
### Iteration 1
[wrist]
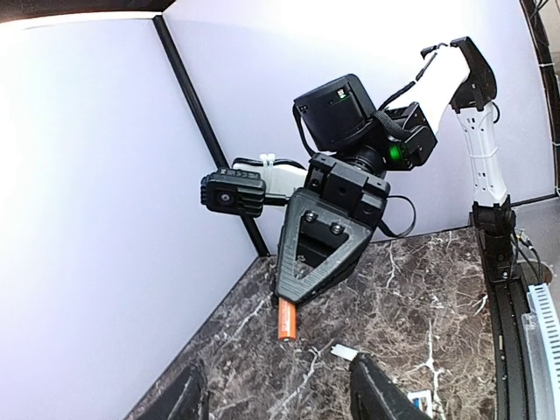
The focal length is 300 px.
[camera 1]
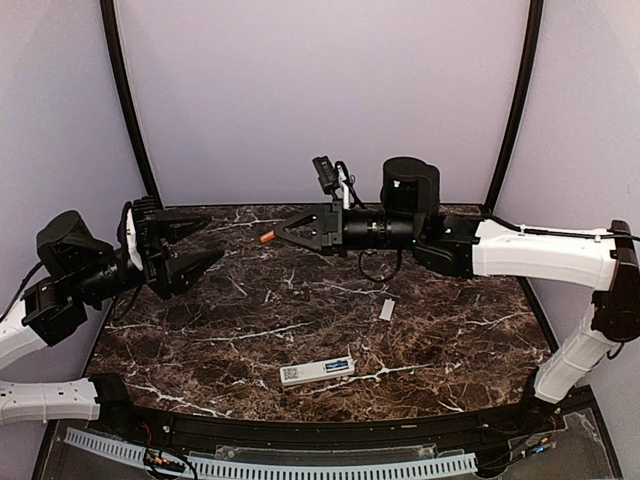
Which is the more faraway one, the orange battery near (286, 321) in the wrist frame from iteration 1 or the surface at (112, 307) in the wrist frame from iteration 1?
the surface at (112, 307) in the wrist frame from iteration 1

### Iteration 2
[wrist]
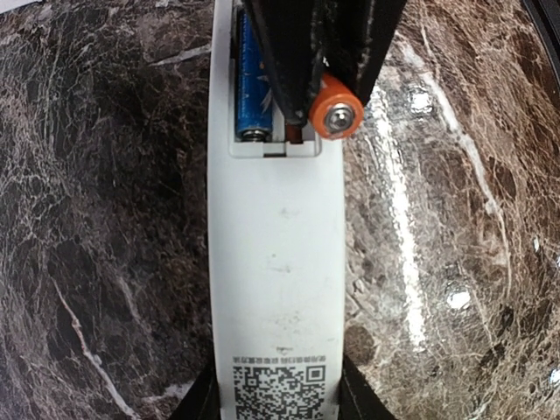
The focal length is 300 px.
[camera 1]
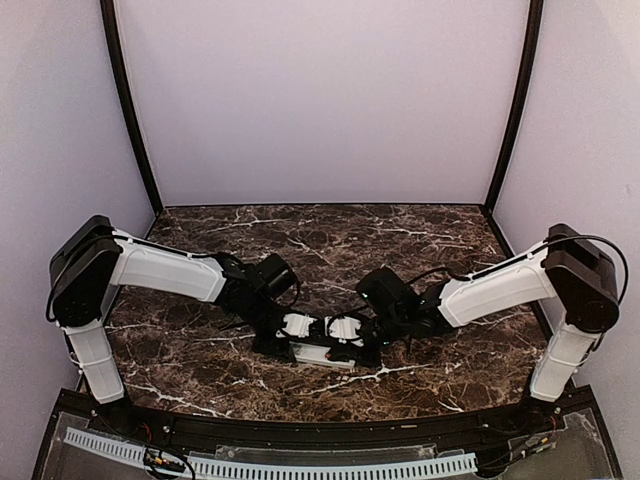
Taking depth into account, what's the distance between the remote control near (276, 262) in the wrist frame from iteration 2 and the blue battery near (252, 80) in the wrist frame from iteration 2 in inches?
1.8 in
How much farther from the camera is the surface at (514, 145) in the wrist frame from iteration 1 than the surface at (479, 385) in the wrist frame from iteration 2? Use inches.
19.9 in
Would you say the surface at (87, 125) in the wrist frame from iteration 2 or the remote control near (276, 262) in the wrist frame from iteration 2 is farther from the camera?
the surface at (87, 125) in the wrist frame from iteration 2
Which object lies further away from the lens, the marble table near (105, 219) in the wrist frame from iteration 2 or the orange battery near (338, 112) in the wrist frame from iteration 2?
the marble table
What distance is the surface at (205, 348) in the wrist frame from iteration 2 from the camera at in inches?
3.8 in
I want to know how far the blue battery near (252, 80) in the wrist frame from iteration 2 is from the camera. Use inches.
2.8 in
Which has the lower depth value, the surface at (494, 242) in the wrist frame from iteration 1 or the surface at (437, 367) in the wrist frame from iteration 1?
the surface at (437, 367) in the wrist frame from iteration 1
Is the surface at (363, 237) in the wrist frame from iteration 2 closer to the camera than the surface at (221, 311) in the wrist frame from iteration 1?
yes
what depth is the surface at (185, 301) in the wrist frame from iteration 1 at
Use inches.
31.4 in
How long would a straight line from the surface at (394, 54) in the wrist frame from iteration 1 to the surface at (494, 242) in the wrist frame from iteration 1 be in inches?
19.9 in
